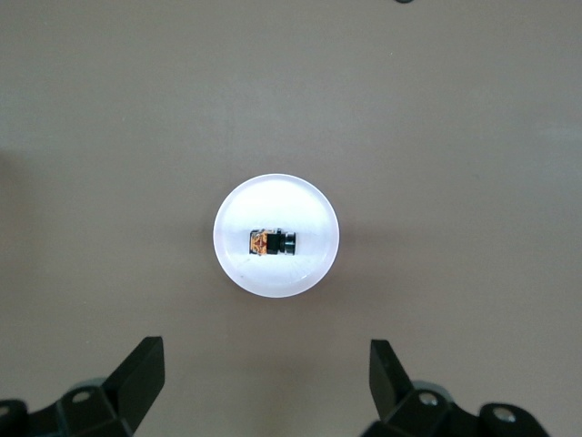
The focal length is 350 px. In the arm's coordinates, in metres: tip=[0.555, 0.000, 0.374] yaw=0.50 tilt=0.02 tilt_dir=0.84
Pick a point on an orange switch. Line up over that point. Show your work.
Orange switch: at (272, 242)
Where the gripper would land: (278, 235)
Error right in the picture ≈ -0.010 m
Error up in the picture ≈ -0.009 m
Picture right, in the arm's axes = (cos(yaw), sin(yaw)) = (cos(0.50), sin(0.50)) = (0.878, 0.479)
Picture up, in the arm's axes = (-sin(yaw), cos(yaw)) = (-0.479, 0.878)
Move = error right × picture right + error up × picture up = -0.010 × (0.878, 0.479) + (-0.009) × (-0.479, 0.878) = (-0.004, -0.013) m
Target = tip + move = (0.555, 0.000) + (-0.004, -0.013) = (0.551, -0.013) m
Distance to move = √((-0.004)² + (-0.013)²) = 0.014 m
Lined up before moving (within 0.02 m)? 0.014 < 0.02, so yes
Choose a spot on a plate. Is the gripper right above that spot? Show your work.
Plate: at (272, 201)
Where the gripper would land: (278, 235)
Error right in the picture ≈ -0.009 m
Error up in the picture ≈ 0.048 m
Picture right, in the arm's axes = (cos(yaw), sin(yaw)) = (cos(0.50), sin(0.50)) = (0.878, 0.479)
Picture up, in the arm's axes = (-sin(yaw), cos(yaw)) = (-0.479, 0.878)
Move = error right × picture right + error up × picture up = -0.009 × (0.878, 0.479) + 0.048 × (-0.479, 0.878) = (-0.031, 0.038) m
Target = tip + move = (0.555, 0.000) + (-0.031, 0.038) = (0.524, 0.038) m
Distance to move = √((-0.031)² + 0.038²) = 0.049 m
Lined up (within 0.02 m)? 0.049 ≥ 0.02, so no
